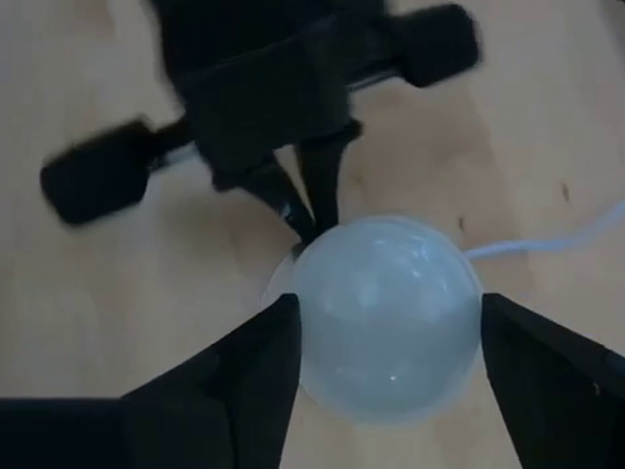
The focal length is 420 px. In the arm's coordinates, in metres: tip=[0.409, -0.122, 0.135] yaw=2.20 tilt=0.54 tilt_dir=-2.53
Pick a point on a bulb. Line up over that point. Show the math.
Bulb: at (384, 327)
Going straight down, the gripper lands at: (389, 308)
Error right in the picture ≈ -0.001 m
Error up in the picture ≈ -0.005 m
Picture right, in the arm's axes = (cos(yaw), sin(yaw)) = (cos(2.20), sin(2.20)) = (-0.589, 0.808)
Picture up, in the arm's axes = (-sin(yaw), cos(yaw)) = (-0.808, -0.589)
Move = error right × picture right + error up × picture up = -0.001 × (-0.589, 0.808) + (-0.005) × (-0.808, -0.589) = (0.005, 0.002) m
Goal = tip + move = (0.409, -0.122) + (0.005, 0.002) = (0.414, -0.120) m
Distance to move = √(0.005² + 0.002²) = 0.005 m
Lined up to begin with (within 0.02 m)? 0.005 < 0.02, so yes
